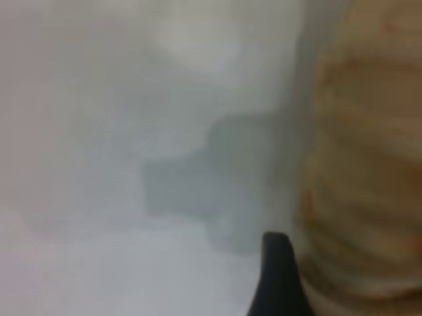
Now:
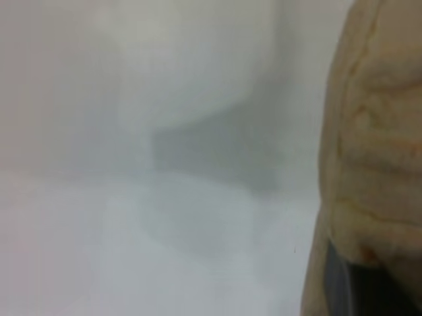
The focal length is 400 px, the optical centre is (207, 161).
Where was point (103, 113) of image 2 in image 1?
[132, 127]
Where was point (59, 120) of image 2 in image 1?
[73, 135]
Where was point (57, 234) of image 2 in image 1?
[68, 273]
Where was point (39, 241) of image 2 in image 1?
[46, 281]
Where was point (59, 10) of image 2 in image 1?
out of view
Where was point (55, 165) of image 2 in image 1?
[67, 191]
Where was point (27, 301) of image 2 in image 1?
out of view
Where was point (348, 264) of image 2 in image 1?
on the gripper
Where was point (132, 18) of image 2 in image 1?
[176, 0]
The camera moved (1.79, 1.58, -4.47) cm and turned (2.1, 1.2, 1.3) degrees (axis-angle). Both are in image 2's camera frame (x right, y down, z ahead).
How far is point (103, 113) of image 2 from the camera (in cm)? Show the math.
Same point in image 1: (132, 127)
Lens distortion: small
Without the rotation = (132, 127) rotated by (-2.1, -1.2, -1.3) degrees = (123, 143)
Shift in y = 143 - 113 = 30 px
Pixels from centre = 143 - 161 = -18 px
Depth = (focal length * move down - pixels from centre * move ahead) / shift = (400 * 1.58 - (-18) * (-4.47)) / 30 = (632 - 80.46) / 30 = 551.54 / 30 = 18.4 cm
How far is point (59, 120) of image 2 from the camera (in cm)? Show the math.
Same point in image 1: (73, 135)
Lens distortion: small
Without the rotation = (73, 135) rotated by (-2.1, -1.2, -1.3) degrees = (63, 153)
Shift in y = 153 - 120 = 33 px
Pixels from centre = 153 - 161 = -8 px
Depth = (focal length * move down - pixels from centre * move ahead) / shift = (400 * 1.58 - (-8) * (-4.47)) / 33 = (632 - 35.76) / 33 = 596.24 / 33 = 18.1 cm
